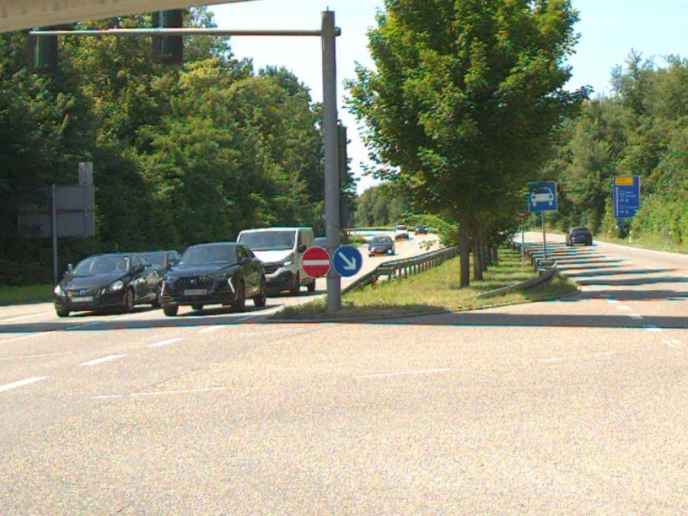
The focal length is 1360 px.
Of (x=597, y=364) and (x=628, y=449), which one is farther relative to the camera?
(x=597, y=364)

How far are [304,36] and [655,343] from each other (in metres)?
10.8

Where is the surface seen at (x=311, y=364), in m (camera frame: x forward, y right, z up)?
(16.56, -0.39, -1.24)

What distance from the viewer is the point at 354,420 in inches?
453

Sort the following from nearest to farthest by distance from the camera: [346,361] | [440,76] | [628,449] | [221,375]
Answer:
[628,449] → [221,375] → [346,361] → [440,76]

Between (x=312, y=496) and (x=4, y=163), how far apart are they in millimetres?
49737

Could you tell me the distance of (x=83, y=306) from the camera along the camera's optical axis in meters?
32.8

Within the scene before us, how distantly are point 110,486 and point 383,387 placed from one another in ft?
18.8

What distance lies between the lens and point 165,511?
25.7 feet

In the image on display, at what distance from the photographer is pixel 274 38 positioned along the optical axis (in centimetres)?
2702

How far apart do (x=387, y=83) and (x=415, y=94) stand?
93cm

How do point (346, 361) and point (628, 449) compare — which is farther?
point (346, 361)

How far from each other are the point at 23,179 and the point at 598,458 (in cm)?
4984

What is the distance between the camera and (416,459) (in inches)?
371

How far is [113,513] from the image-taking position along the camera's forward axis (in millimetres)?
7879

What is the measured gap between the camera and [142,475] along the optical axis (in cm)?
906

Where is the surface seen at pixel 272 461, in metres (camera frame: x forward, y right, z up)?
(9.56, -0.49, -1.35)

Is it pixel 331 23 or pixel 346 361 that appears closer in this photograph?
pixel 346 361

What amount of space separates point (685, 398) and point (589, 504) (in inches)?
203

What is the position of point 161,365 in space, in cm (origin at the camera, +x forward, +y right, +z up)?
(1697, -225, -126)

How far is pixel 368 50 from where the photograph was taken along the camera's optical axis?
33.3m

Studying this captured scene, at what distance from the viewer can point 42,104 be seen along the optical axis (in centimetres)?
5564

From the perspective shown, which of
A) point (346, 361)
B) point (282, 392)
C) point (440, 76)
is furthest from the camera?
point (440, 76)
